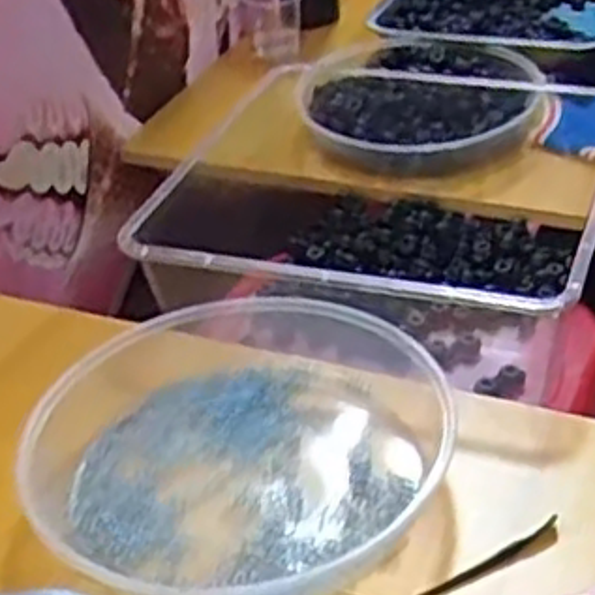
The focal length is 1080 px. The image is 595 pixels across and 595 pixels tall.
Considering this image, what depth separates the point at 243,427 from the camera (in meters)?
0.62

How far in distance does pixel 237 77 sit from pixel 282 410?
0.59 metres

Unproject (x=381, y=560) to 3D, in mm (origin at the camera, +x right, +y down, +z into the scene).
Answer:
(43, 132, 537)

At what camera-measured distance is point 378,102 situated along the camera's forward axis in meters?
0.98

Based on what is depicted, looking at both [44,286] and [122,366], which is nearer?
[122,366]

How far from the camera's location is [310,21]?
1.23 meters

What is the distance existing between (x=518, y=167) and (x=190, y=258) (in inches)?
14.69

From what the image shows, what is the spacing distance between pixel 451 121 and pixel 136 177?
30.6 centimetres

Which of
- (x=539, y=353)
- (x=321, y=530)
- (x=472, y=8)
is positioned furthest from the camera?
(x=472, y=8)

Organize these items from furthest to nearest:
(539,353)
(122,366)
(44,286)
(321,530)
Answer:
(44,286)
(539,353)
(122,366)
(321,530)

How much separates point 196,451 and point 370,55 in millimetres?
563

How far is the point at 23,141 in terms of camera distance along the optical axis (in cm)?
90.1

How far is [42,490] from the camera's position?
1.882 ft

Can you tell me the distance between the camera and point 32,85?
902 mm

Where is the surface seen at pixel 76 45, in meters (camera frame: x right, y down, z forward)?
(-0.188, -0.214, 0.940)

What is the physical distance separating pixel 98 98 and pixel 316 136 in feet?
0.66

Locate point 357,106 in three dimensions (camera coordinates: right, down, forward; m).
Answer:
(0.056, -0.177, 0.997)

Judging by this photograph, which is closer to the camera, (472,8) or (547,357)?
(547,357)

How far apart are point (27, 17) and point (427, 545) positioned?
0.56 meters

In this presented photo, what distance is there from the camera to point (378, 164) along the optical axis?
92.1cm

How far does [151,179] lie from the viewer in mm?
1057

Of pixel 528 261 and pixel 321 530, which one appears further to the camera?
pixel 528 261

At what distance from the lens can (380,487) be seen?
57.9cm
